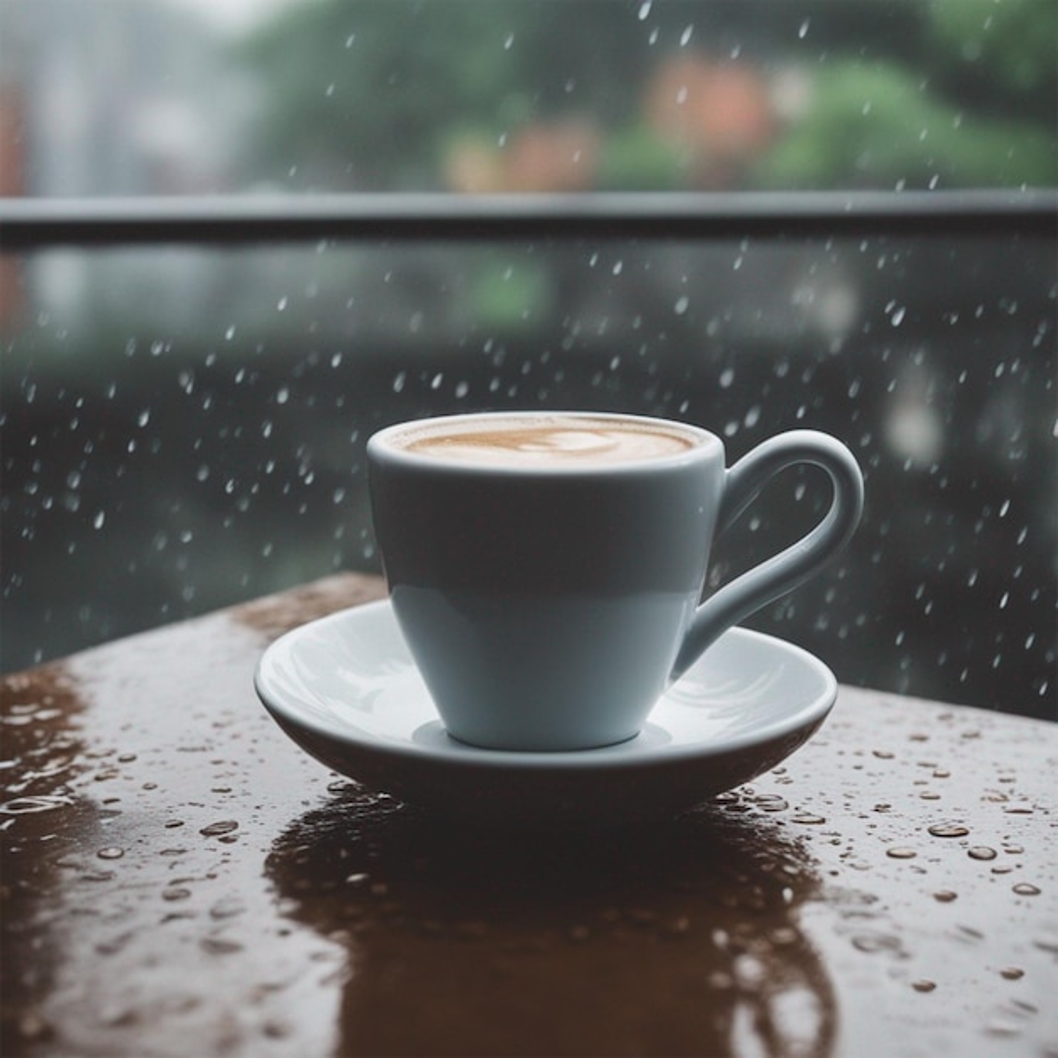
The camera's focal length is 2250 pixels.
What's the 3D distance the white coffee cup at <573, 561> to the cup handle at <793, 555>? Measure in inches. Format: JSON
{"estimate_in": 2.5}
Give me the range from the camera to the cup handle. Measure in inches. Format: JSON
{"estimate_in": 22.2}
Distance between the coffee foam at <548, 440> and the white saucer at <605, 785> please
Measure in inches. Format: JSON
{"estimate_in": 4.1}
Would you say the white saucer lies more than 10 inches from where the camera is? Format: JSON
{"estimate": true}
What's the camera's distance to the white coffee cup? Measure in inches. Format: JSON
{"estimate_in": 20.9}
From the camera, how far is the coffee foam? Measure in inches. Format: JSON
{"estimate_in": 22.7}
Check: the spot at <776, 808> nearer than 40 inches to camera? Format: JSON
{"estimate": true}
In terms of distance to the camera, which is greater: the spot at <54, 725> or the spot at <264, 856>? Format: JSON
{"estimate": "spot at <54, 725>"}
